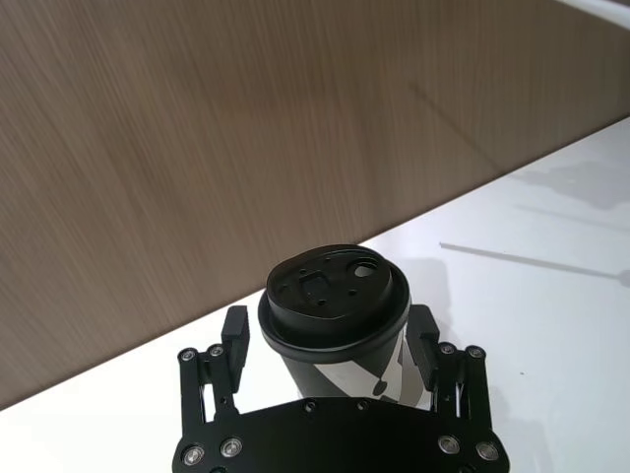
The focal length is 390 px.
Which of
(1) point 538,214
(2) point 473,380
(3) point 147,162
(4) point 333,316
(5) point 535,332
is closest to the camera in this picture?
(2) point 473,380

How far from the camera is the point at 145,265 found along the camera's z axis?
1.161ft

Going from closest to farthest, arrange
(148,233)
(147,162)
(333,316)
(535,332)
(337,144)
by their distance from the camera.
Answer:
(333,316), (535,332), (147,162), (148,233), (337,144)

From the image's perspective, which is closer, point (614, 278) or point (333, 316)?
point (333, 316)

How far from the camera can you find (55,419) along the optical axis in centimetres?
31.9

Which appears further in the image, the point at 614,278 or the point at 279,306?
the point at 614,278

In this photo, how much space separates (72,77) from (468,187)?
44.2cm

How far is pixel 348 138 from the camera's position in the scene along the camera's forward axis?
398 millimetres

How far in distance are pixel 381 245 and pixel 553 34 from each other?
0.337 metres

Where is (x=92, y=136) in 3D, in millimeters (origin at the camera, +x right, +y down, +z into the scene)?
(-171, -79, 296)

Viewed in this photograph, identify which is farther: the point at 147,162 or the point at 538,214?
the point at 538,214

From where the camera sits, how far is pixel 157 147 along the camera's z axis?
320 mm

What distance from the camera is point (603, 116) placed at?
1.895 feet

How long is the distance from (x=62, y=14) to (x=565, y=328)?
1.381ft

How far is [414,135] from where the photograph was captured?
0.433 metres

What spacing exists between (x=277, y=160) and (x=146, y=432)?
0.833 feet

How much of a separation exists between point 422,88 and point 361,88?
0.254ft

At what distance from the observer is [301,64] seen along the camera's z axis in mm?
347

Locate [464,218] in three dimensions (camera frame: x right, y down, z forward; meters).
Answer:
(0.173, -0.023, 0.446)

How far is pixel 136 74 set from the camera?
293 mm

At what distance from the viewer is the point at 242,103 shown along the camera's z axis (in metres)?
0.338

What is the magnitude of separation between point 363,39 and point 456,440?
353 mm

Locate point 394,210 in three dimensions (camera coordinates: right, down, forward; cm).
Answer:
(9.6, -3.4, 46.3)
